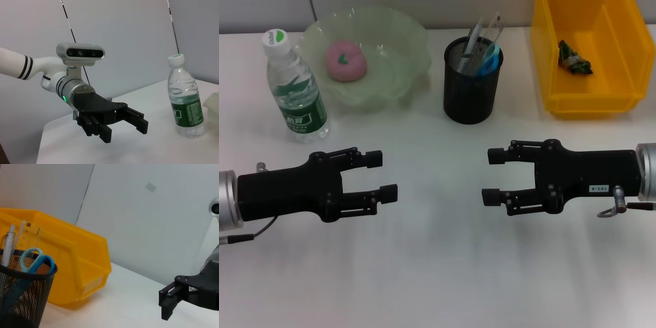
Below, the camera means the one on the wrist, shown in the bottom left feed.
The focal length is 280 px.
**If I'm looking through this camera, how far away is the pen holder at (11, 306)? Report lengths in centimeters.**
32.7

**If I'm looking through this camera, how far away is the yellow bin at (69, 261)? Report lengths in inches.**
17.9

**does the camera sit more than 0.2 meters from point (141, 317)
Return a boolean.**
True

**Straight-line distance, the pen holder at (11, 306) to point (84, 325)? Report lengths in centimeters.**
16.1

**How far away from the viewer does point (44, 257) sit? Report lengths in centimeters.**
36.8

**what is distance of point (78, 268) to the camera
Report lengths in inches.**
17.8

